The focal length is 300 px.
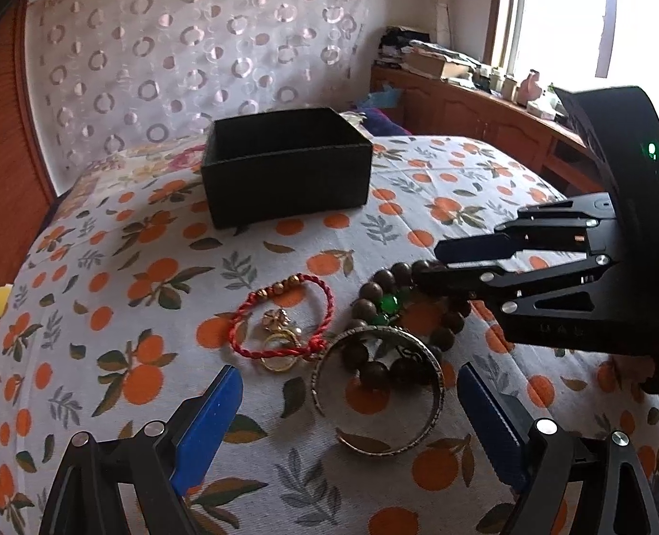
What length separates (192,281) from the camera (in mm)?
183

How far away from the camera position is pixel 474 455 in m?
0.10

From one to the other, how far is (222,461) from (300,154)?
19.1 cm

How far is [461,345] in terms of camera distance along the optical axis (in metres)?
0.15

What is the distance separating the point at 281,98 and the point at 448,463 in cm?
222.1

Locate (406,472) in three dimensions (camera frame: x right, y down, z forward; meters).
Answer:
(0.032, 0.089, 0.102)

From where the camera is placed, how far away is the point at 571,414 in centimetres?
11.0

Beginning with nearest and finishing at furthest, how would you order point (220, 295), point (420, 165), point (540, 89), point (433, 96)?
1. point (220, 295)
2. point (420, 165)
3. point (540, 89)
4. point (433, 96)

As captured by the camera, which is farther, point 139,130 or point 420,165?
point 139,130

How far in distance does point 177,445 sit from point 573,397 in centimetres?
19.8

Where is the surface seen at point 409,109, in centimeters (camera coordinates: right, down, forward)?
(51.5, -107.0, 172.1)

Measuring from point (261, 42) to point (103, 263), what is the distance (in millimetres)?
2012

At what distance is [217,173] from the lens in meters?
0.19

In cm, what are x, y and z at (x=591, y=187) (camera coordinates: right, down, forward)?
(105.5, -35.9, 81.6)

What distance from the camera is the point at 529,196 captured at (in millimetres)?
290

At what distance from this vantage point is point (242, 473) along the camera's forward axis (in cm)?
10.1

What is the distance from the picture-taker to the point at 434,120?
1.57 meters

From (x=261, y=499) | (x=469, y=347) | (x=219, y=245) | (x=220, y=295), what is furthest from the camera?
(x=219, y=245)

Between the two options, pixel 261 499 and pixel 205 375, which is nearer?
pixel 261 499

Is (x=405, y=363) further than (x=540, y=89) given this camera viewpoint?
No

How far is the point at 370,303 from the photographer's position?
0.16 metres

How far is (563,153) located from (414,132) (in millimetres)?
1037

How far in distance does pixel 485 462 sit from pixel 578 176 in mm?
1312
